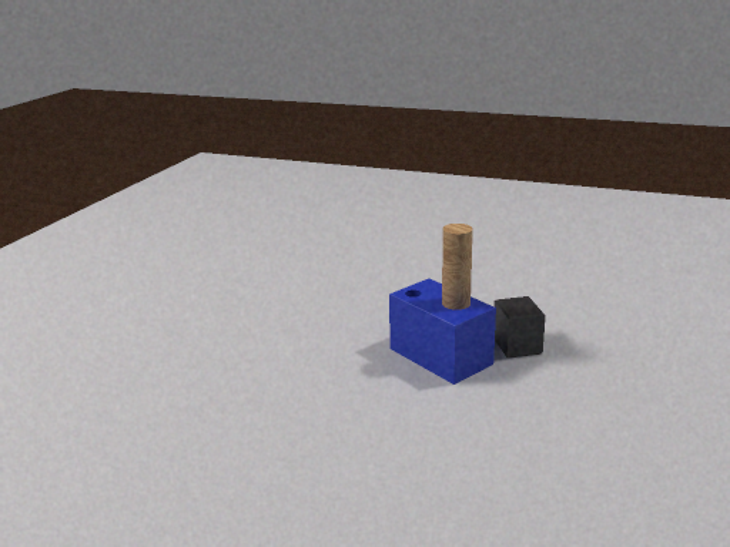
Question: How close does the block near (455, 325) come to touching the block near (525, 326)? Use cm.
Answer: 1.3 centimeters

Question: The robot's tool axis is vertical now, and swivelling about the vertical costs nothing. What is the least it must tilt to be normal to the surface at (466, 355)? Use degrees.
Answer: 90 degrees

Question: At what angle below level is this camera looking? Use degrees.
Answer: 24 degrees

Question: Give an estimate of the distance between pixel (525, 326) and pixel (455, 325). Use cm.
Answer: 6.7 centimeters

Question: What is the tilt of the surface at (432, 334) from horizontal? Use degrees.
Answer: 90 degrees

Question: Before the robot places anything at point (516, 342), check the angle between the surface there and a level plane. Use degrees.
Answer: 90 degrees

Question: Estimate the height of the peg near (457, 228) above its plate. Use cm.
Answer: 5.7 centimeters

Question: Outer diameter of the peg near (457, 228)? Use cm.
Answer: 2.0 centimeters

